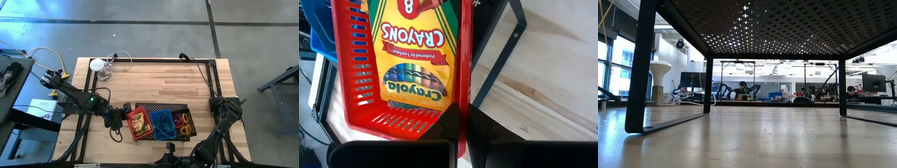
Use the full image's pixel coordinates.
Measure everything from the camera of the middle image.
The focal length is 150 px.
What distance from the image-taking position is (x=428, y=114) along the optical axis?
0.14m

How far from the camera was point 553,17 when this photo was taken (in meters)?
0.22

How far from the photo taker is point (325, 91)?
23.59 inches

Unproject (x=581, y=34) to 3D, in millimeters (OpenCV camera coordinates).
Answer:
(182, -70, 206)

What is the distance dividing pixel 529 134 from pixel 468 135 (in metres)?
0.20

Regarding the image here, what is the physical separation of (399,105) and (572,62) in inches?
9.42

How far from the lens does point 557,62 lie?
0.22 m

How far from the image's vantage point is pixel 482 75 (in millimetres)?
284

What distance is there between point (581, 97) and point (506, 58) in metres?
0.12

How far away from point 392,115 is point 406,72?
4.7cm

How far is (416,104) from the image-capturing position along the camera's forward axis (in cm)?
14.7

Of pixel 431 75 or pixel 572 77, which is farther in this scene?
pixel 572 77

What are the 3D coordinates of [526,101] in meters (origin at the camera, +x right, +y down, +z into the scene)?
(0.126, 0.026, 0.246)

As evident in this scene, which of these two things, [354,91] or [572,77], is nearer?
[354,91]

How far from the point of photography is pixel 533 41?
238 mm

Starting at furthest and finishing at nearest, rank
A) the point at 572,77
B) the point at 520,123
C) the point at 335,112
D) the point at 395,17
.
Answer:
the point at 335,112, the point at 520,123, the point at 572,77, the point at 395,17

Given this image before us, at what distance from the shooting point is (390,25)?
0.434 ft
